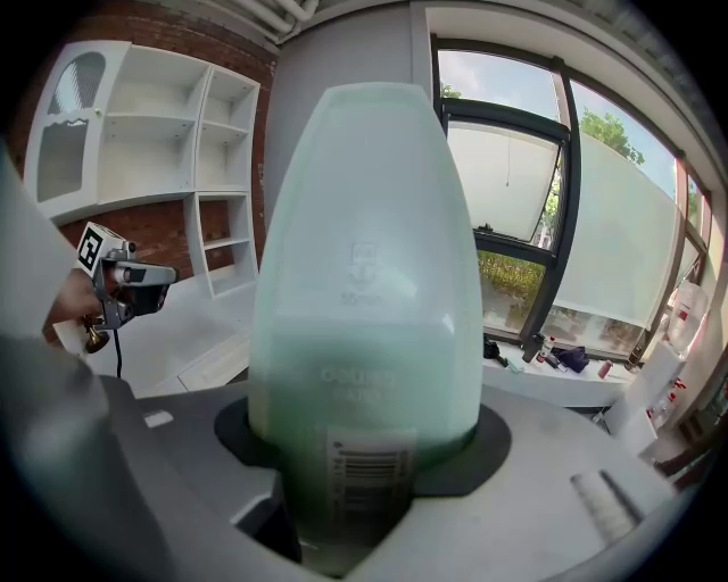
<question>Depth comparison between the point at (243,176) and the point at (447,221): which is farther? Answer in JSON.</question>
<answer>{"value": "point at (243,176)"}</answer>
<question>In terms of distance from the camera, by what margin does the point at (486,307) exceed the point at (278,240)? Report lengths in centimeters. Answer in JSON.</question>
<answer>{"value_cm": 104.7}</answer>
<question>I want to know how far the point at (454,247) is from the camera. Report lengths in centimeters. Answer in JSON.</question>
<answer>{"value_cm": 6.5}</answer>
<question>Depth of the point at (321,210) from the viewer? Report lengths in centimeters. Answer in JSON.</question>
<answer>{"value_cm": 6.8}</answer>
<question>Is the point at (406,197) less than 3 cm out from the lens? Answer in JSON.</question>
<answer>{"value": false}</answer>
